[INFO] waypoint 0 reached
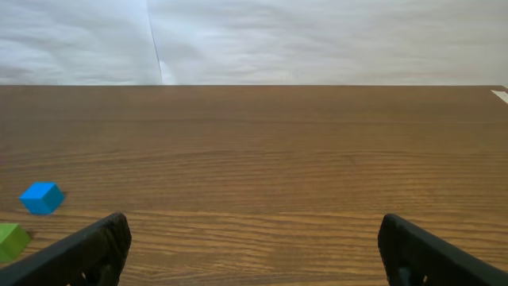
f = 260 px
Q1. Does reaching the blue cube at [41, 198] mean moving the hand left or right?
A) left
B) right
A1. A

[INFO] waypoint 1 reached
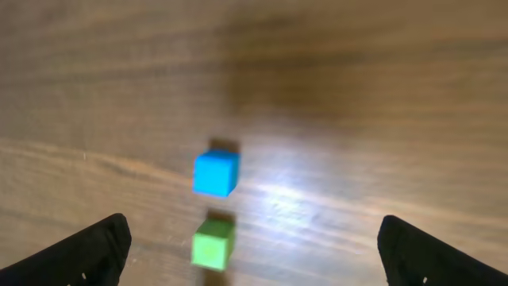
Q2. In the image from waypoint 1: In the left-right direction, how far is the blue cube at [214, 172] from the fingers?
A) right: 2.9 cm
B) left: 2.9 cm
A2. B

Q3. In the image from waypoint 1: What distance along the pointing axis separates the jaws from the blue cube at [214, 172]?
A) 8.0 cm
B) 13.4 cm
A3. A

